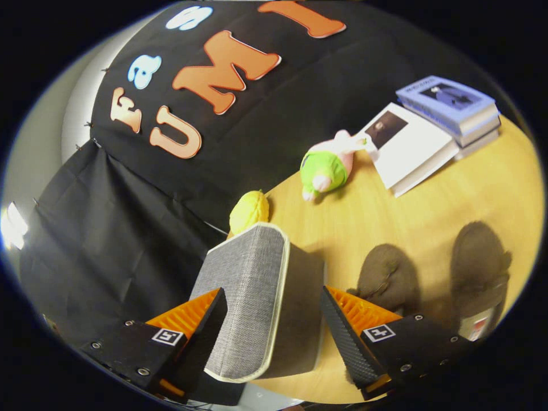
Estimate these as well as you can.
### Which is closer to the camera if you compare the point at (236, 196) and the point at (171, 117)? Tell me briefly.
Looks like the point at (171, 117).

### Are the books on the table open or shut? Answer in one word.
Shut

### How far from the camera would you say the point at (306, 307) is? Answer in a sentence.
That's 9.6 in.

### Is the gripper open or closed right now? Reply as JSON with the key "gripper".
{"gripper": "open"}

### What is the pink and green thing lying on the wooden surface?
It looks like a soft plush toy.

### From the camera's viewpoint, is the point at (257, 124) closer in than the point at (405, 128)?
no

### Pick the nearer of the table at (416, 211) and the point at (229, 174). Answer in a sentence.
The table at (416, 211) is closer to the camera.

